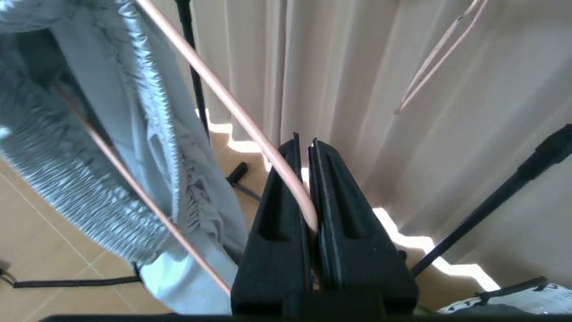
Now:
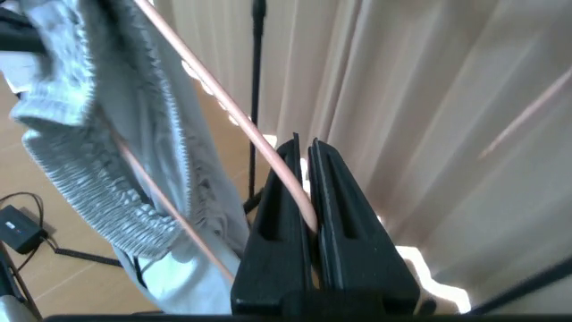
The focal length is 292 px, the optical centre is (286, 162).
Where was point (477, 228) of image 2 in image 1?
[430, 178]
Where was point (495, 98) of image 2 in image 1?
[425, 54]
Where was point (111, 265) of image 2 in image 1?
[83, 286]
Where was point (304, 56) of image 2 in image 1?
[241, 38]
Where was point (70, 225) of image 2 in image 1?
[25, 256]
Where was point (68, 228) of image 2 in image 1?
[25, 259]
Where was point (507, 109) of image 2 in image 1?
[437, 62]
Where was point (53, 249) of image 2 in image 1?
[10, 284]
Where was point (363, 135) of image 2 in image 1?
[313, 109]
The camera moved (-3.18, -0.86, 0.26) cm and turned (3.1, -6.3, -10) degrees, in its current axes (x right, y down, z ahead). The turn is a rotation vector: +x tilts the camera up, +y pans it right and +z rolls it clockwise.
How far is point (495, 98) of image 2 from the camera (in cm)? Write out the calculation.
Match in image 1: (425, 54)
Lens distortion: small
With the camera's turn undone = (425, 54) rotated by (-3.1, 6.3, 10) degrees = (480, 95)
Parallax in x = 480 - 495 = -15 px
Pixels from centre = 480 - 286 = 194 px
Depth = (focal length * move right - pixels from centre * move ahead) / parallax = (292 * (-3.18) - 194 * 0.26) / (-15) = (-928.56 - 50.44) / (-15) = -979 / (-15) = 65.3 cm
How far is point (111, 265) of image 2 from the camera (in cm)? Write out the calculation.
Match in image 1: (83, 286)
Lens distortion: small
With the camera's turn undone = (83, 286) rotated by (-3.1, 6.3, 10) degrees = (105, 263)
Parallax in x = 105 - 111 = -6 px, too small to triangulate
Estimated depth: about 101.9 cm
